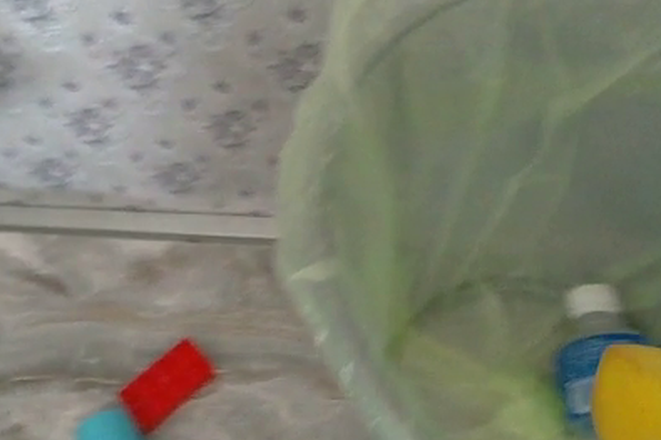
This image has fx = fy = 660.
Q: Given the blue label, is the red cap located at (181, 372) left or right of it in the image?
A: Left.
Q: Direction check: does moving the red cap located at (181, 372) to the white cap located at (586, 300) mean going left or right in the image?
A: Right.
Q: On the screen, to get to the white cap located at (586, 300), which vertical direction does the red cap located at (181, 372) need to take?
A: Up.
